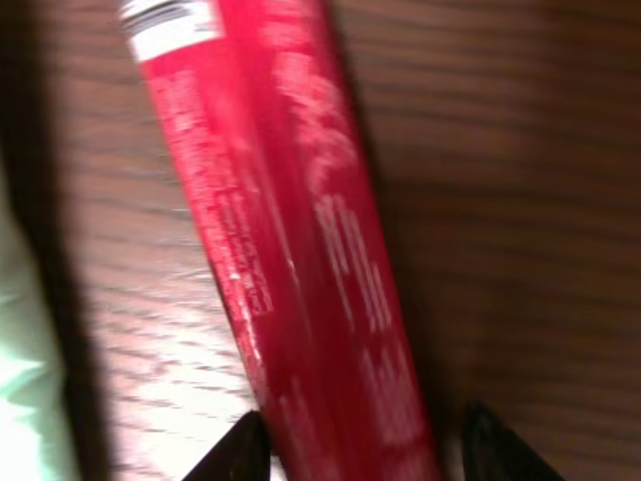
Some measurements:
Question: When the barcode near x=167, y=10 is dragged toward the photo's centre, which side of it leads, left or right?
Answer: right

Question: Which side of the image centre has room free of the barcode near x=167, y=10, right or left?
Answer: right

